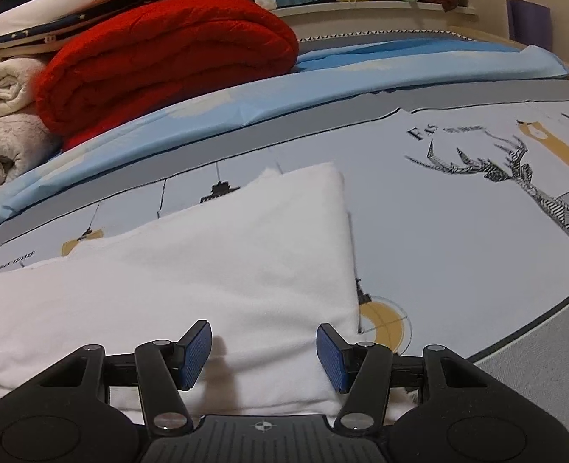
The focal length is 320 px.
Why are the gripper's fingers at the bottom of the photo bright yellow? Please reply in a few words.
They are black, not yellow.
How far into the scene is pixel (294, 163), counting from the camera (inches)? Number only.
13.4
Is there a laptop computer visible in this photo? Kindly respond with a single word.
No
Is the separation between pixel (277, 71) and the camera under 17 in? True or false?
False.
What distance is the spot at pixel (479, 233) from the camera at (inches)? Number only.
8.5
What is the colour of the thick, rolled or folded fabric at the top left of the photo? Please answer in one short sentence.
The thick fabric is red.
